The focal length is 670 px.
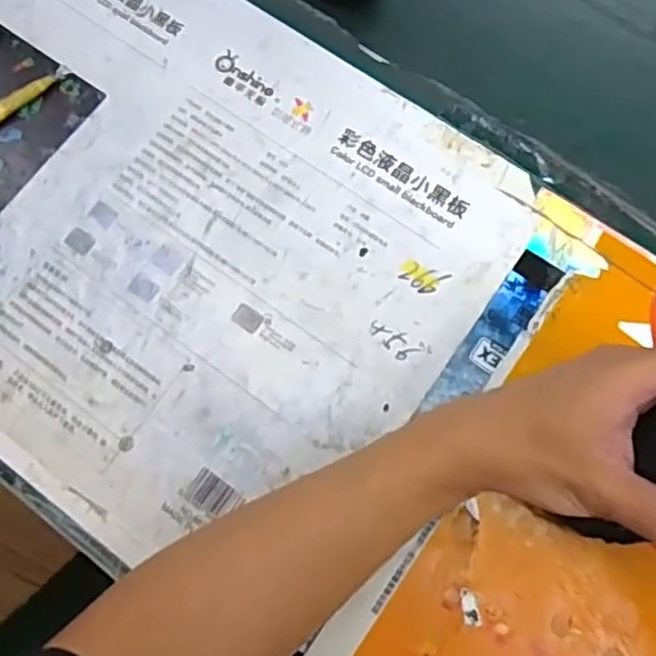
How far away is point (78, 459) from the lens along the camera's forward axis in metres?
0.451

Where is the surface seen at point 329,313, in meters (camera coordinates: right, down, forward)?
(0.002, -0.012, 0.464)

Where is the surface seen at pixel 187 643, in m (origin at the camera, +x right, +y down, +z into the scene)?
(-0.070, 0.156, 0.356)

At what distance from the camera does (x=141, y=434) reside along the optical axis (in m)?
0.453

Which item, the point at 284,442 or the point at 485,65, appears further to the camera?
the point at 485,65

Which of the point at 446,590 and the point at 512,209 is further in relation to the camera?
the point at 512,209

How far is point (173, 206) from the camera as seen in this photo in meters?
0.482

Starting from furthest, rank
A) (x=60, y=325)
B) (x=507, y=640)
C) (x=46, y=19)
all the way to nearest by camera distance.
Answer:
1. (x=46, y=19)
2. (x=60, y=325)
3. (x=507, y=640)

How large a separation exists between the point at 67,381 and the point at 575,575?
0.348m

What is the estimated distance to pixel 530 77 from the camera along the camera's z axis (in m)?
0.499

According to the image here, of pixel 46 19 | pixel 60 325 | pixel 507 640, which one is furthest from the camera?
pixel 46 19

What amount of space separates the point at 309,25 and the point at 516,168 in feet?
0.634

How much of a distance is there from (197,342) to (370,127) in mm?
199

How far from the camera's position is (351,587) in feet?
1.238

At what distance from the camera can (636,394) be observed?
31.7cm

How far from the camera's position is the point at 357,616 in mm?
425

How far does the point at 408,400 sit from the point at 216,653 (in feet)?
0.603

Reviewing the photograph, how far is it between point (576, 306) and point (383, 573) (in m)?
0.214

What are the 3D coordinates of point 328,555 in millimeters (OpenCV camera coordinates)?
(0, 116, 364)

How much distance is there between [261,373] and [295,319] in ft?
0.141

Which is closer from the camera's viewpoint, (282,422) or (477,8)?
(282,422)

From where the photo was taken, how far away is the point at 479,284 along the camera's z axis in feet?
1.508

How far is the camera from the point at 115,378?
1.505 ft
